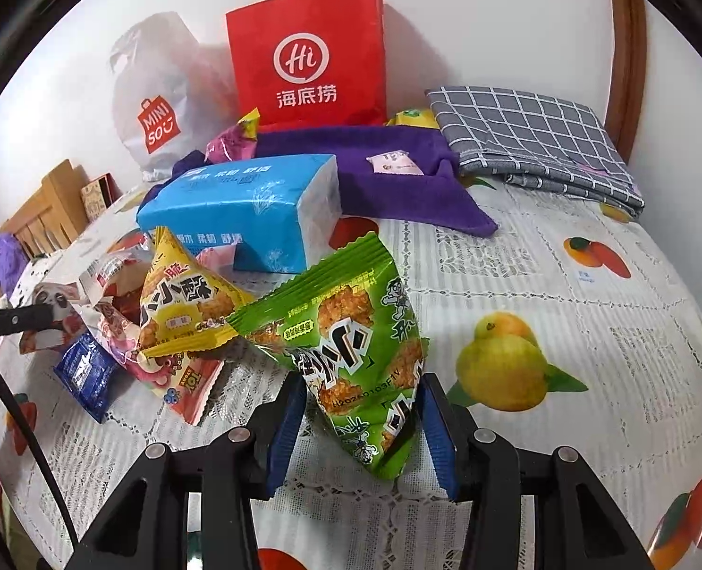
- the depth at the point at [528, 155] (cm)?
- The estimated depth of the point at [528, 155] from the camera is 28.9 centimetres.
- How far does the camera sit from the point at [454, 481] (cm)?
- The distance from the camera to the point at [454, 481] is 5.8 centimetres.
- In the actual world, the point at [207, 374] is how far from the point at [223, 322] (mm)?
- The actual distance between the point at [207, 374] and the point at [223, 322] is close to 32 millimetres.
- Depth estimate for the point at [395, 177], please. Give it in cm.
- The range from the camera to the point at [395, 177] is 22.4 centimetres.
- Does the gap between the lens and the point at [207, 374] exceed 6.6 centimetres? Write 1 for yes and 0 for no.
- 1
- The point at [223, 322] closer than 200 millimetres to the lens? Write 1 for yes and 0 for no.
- 1
